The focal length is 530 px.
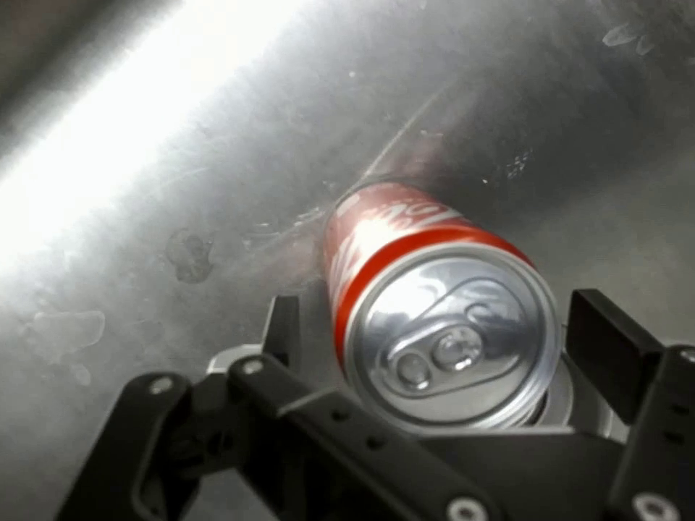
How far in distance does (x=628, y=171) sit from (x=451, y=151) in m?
0.076

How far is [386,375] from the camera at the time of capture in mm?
140

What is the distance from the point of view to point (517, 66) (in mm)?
213

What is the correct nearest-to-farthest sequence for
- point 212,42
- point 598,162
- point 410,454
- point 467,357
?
point 410,454
point 467,357
point 212,42
point 598,162

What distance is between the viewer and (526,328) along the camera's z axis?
13.8 cm

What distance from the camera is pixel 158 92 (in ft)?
0.677

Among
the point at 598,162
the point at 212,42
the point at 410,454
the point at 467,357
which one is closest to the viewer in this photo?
the point at 410,454

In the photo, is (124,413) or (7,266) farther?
(7,266)

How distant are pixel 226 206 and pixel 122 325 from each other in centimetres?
7.1

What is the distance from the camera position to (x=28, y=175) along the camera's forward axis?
21.1 centimetres

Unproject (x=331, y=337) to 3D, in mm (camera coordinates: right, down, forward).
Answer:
(-7, 35, 239)

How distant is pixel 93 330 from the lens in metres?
0.229

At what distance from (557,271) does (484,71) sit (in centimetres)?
9.3

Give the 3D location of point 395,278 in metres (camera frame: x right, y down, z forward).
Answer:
(0.012, 0.005, 0.134)

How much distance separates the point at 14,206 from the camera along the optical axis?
213mm

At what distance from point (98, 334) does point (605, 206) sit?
227 millimetres

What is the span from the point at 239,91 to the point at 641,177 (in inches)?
6.77

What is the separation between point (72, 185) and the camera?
0.213 m

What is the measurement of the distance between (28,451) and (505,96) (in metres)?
0.260

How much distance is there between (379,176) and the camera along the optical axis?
0.728ft

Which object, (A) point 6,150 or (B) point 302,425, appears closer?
(B) point 302,425

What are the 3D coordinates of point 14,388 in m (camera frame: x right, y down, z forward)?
(-0.147, 0.057, 0.231)

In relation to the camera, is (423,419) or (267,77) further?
(267,77)
